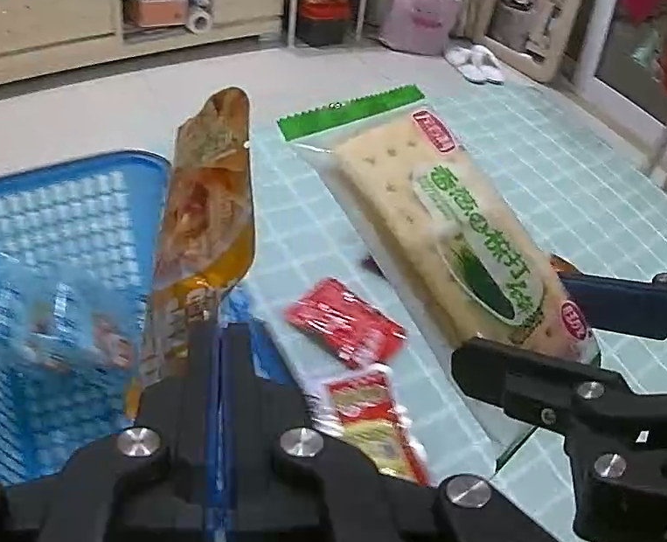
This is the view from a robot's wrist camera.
The distance from the camera to the blue basket at (x=33, y=220) is 324 millimeters.
Looking at the packet at (x=68, y=338) and the orange pouch at (x=208, y=220), the camera sits closer to the orange pouch.
In this photo, of pixel (x=477, y=260) and pixel (x=203, y=20), the one closer to the camera is pixel (x=477, y=260).
The camera is separated from pixel (x=313, y=10) by 1650 millimeters.
In this image, the depth of pixel (x=38, y=409) is roughly 319 millimeters.
The camera sees pixel (x=350, y=246) at a depth of 474 millimeters.
